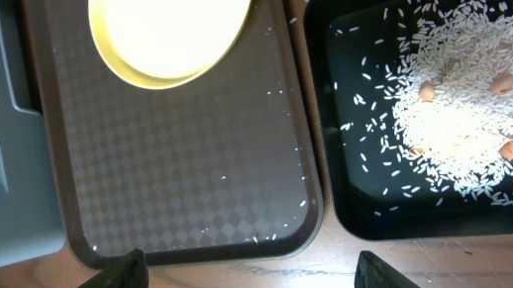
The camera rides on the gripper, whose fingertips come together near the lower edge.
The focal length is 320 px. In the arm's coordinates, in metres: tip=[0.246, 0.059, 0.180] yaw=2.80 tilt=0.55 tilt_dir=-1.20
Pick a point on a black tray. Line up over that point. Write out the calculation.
Black tray: pixel (346, 5)
Where the gripper would land: (331, 199)
Gap right in the image: about 0.012 m
Gap up in the image: about 0.153 m
Image right, in the arm's axes = (cos(yaw), sin(yaw)) = (cos(2.80), sin(2.80)) = (-0.942, 0.335)
Image up, in the arm's axes = (-sin(yaw), cos(yaw)) = (-0.335, -0.942)
Move = gap right * image right + gap up * image up = 0.012 * (-0.942, 0.335) + 0.153 * (-0.335, -0.942) = (-0.063, -0.140) m
New position = tip + move = (0.246, 0.059) + (-0.063, -0.140) = (0.183, -0.081) m
Distance to move = sqrt((-0.063)^2 + (-0.140)^2) = 0.154 m
Lined up already (within 0.02 m)? 0.154 >= 0.02, so no
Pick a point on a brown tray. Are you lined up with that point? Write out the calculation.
Brown tray: pixel (185, 167)
Where the gripper would land: (331, 199)
Gap right in the image: about -0.142 m
Gap up in the image: about 0.023 m
Image right, in the arm's axes = (cos(yaw), sin(yaw)) = (cos(2.80), sin(2.80)) = (-0.942, 0.335)
Image up, in the arm's axes = (-sin(yaw), cos(yaw)) = (-0.335, -0.942)
Move = gap right * image right + gap up * image up = -0.142 * (-0.942, 0.335) + 0.023 * (-0.335, -0.942) = (0.126, -0.069) m
New position = tip + move = (0.246, 0.059) + (0.126, -0.069) = (0.372, -0.010) m
Distance to move = sqrt(0.126^2 + (-0.069)^2) = 0.144 m
Lined up (within 0.02 m)? 0.144 >= 0.02, so no
